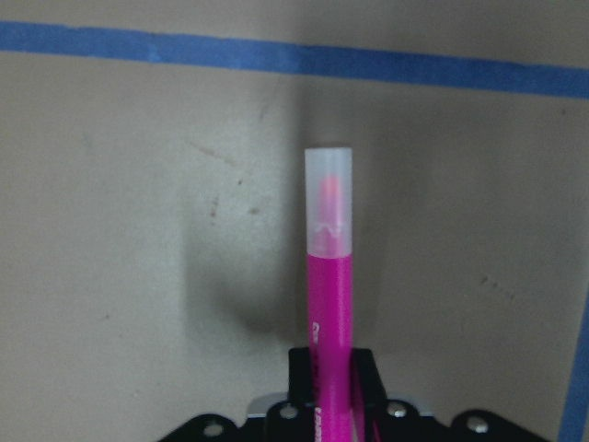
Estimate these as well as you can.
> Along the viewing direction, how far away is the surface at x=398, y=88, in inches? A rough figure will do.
6 in.
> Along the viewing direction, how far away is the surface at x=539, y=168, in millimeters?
162 mm.
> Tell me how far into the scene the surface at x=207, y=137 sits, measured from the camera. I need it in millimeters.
161 mm.
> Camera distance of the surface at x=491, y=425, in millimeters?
104 mm.
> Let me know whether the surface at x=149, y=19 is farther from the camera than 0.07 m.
Yes.
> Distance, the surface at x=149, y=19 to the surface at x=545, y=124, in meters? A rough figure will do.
0.15 m.
